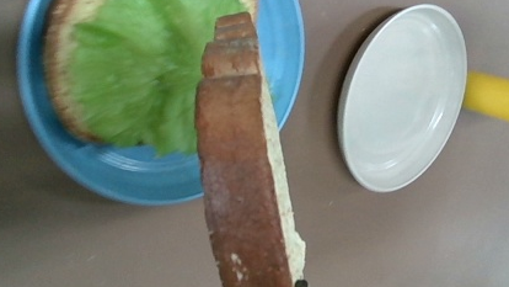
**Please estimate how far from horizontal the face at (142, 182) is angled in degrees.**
36 deg

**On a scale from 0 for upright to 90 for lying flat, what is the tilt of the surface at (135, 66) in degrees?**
72 deg

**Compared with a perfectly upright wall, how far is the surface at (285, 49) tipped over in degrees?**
66 deg

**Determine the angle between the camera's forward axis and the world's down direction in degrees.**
41 deg

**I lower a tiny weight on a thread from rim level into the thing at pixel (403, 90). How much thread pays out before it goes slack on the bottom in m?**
0.02 m

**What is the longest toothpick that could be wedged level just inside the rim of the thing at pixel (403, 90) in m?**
0.19 m

